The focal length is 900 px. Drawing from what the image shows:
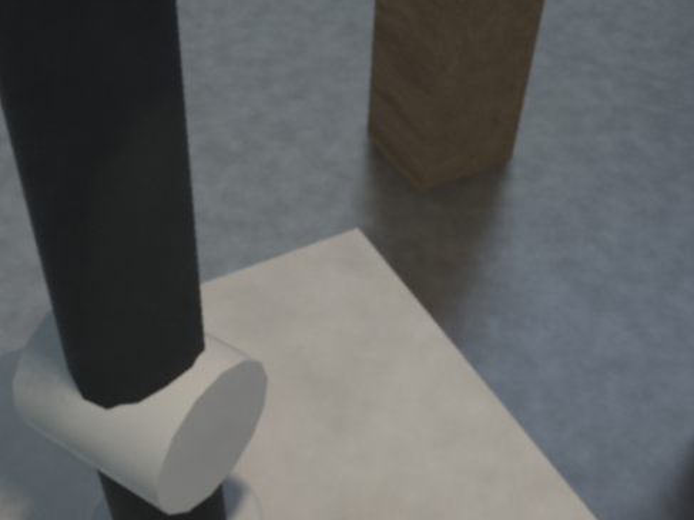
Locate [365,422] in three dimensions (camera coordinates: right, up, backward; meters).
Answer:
(0.015, -0.130, -0.716)

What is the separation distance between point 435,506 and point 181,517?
21.0 centimetres

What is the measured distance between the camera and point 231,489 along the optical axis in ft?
2.07

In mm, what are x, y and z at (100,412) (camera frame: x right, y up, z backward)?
(-124, -77, -457)

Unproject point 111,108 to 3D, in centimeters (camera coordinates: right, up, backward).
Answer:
(-8.6, 5.6, -33.7)

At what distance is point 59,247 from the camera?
0.39 meters

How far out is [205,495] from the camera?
50.3 cm

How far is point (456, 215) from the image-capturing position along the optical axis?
7.583 feet

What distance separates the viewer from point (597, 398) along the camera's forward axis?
190.8cm

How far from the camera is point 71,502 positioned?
2.161 ft

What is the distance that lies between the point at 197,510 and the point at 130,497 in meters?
0.04

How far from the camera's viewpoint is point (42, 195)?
369 mm

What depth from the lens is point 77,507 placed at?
0.66 metres

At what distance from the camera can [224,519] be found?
59.8cm
